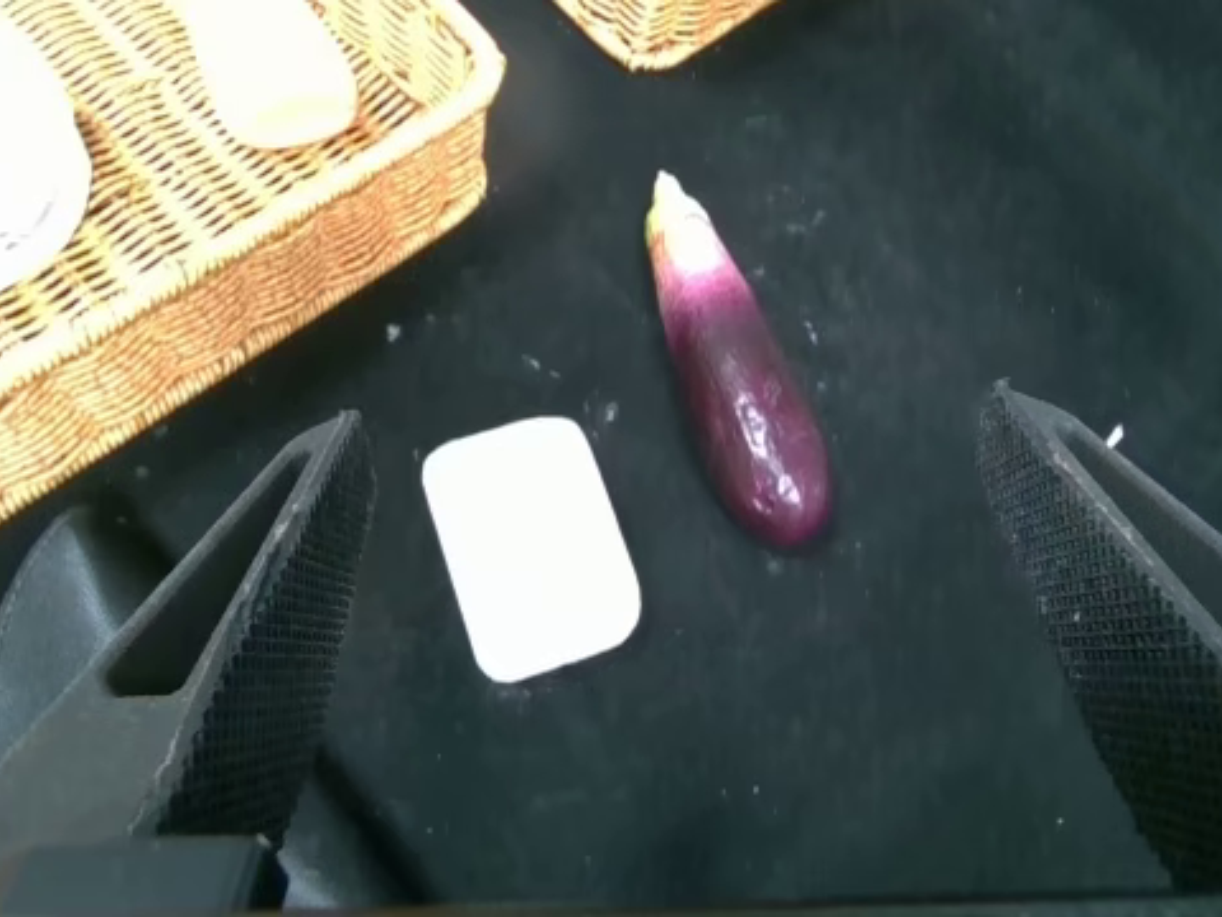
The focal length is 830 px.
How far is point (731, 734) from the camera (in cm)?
29.1
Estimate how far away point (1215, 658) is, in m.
0.07
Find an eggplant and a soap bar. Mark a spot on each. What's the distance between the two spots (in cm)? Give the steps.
Eggplant: pixel (757, 431), depth: about 29.9 cm
Soap bar: pixel (276, 67), depth: about 31.1 cm
Difference across the image: about 22.8 cm
Depth difference = 31.1 - 29.9 = 1.2 cm
Total distance = sqrt(difference across the image^2 + depth difference^2) = sqrt(22.8^2 + 1.2^2) = 22.8 cm
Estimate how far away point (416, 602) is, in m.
0.29
